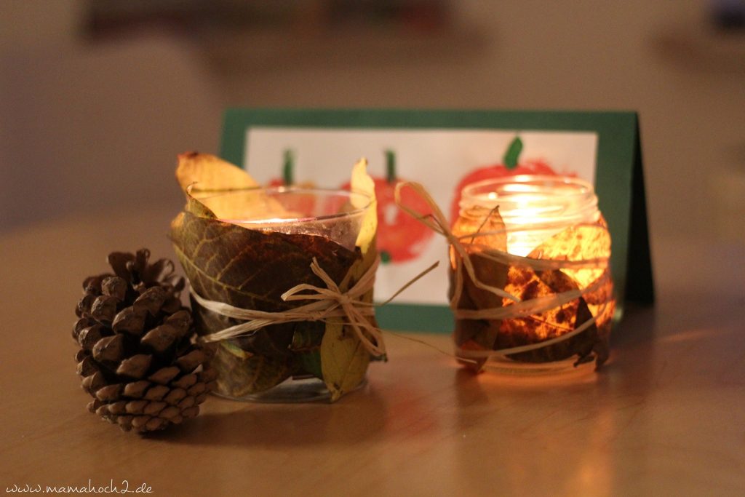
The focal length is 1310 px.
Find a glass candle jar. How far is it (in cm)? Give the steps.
Position in the image: (268, 281)
Edges: (258, 400), (292, 188)
Apparent size = √((292 - 258)² + (400 - 188)²) = 215 px
True size ≈ 8.6 cm
Distance from the camera = focal length · true size / apparent size = 1310 · 8.6 / 215 = 52.4 cm
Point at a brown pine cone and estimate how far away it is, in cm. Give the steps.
Position in the image: (140, 346)
Edges: (118, 252), (157, 429)
Apparent size = √((157 - 118)² + (429 - 252)²) = 181 px
True size ≈ 6.9 cm
Distance from the camera = focal length · true size / apparent size = 1310 · 6.9 / 181 = 49.9 cm
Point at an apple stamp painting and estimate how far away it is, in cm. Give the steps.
Position in the image: (415, 165)
Edges: (257, 180), (594, 177)
Apparent size = √((594 - 257)² + (180 - 177)²) = 337 px
True size ≈ 17.7 cm
Distance from the camera = focal length · true size / apparent size = 1310 · 17.7 / 337 = 68.8 cm
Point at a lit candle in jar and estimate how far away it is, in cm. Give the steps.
Position in the image: (532, 273)
Edges: (528, 175), (537, 369)
Apparent size = √((537 - 528)² + (369 - 175)²) = 194 px
True size ≈ 8.1 cm
Distance from the camera = focal length · true size / apparent size = 1310 · 8.1 / 194 = 54.7 cm
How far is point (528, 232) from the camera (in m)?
0.556
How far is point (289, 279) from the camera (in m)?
0.515
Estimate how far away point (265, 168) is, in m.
0.725
